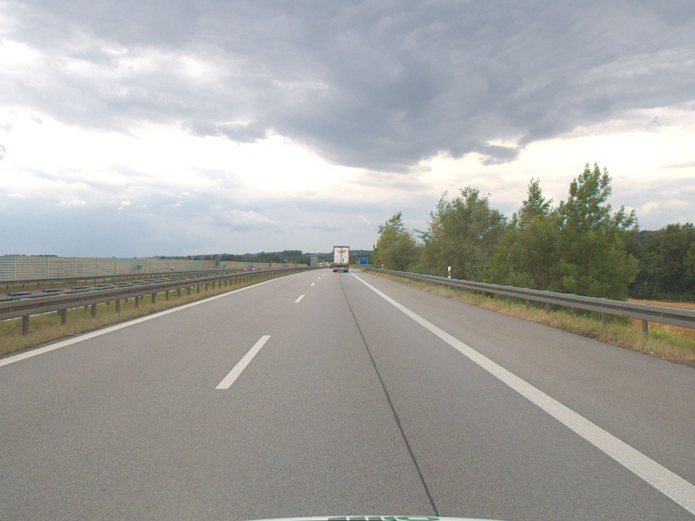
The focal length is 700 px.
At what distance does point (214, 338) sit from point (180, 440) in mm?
7793

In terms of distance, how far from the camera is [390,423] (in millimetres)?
6652

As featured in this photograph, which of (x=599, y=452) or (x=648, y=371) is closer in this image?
(x=599, y=452)

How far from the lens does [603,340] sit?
13906 mm

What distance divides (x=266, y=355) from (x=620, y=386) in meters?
5.28

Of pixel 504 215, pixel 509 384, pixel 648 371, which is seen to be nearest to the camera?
pixel 509 384

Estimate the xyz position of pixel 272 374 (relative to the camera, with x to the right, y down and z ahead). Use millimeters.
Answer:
(-1018, 1464, 9466)

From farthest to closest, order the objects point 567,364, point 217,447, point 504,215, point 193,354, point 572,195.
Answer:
point 504,215 > point 572,195 > point 193,354 > point 567,364 > point 217,447

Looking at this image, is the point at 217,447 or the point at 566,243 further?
the point at 566,243

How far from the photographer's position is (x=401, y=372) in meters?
9.69

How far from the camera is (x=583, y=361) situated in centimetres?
1087

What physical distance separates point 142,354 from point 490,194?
38.3 m

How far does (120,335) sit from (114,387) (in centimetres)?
588

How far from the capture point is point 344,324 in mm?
16855

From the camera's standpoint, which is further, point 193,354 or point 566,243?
point 566,243

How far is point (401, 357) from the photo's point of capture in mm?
11254

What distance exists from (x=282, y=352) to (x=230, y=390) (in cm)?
346

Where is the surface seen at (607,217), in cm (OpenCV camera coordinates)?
(1257, -197, 3390)

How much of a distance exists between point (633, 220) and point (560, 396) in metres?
28.7

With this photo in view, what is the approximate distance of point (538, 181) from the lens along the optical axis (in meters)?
48.3

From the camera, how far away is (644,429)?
651 cm

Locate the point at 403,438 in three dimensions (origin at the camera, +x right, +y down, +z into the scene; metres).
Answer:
(0.48, 1.47, 6.07)

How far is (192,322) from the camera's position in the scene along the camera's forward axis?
17.1 metres
